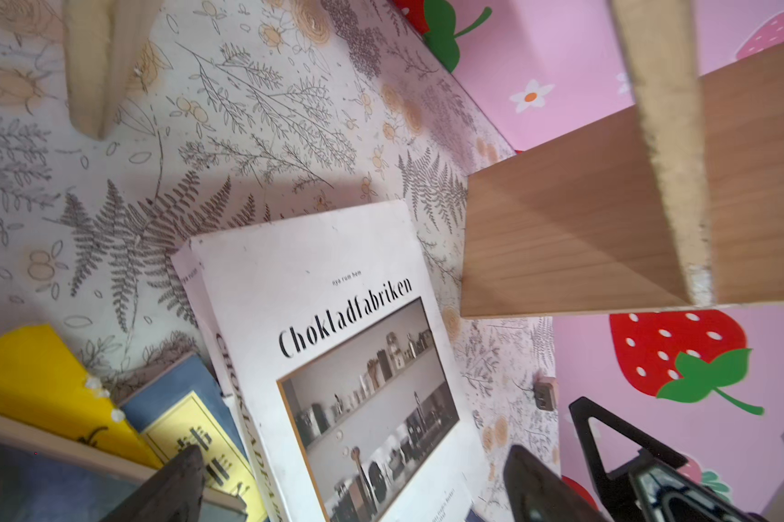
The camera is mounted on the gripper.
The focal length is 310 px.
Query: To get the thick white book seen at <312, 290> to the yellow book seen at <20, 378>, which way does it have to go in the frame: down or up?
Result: down
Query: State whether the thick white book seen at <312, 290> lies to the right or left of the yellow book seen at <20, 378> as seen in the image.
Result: right
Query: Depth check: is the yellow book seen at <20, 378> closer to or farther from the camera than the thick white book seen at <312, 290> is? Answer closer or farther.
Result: closer
